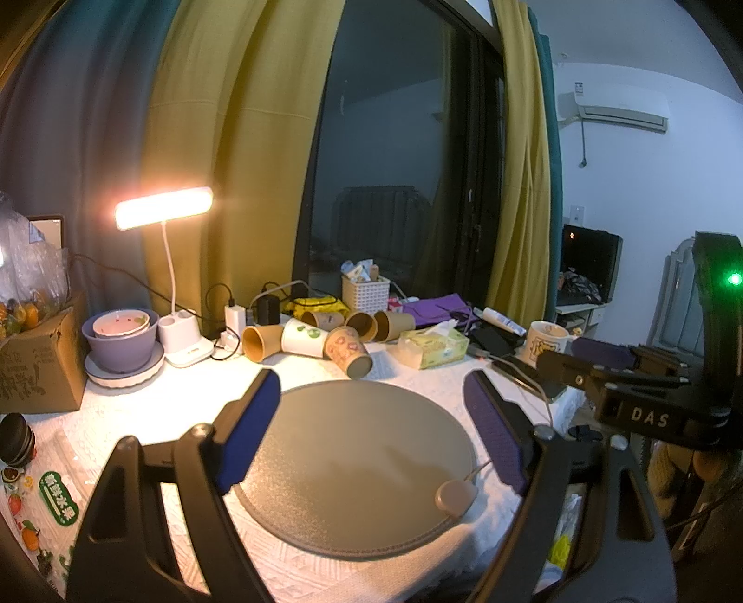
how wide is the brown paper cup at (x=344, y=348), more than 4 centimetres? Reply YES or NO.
YES
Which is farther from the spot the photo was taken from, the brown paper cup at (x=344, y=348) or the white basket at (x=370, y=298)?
white basket
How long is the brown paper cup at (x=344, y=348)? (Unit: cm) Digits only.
9.9
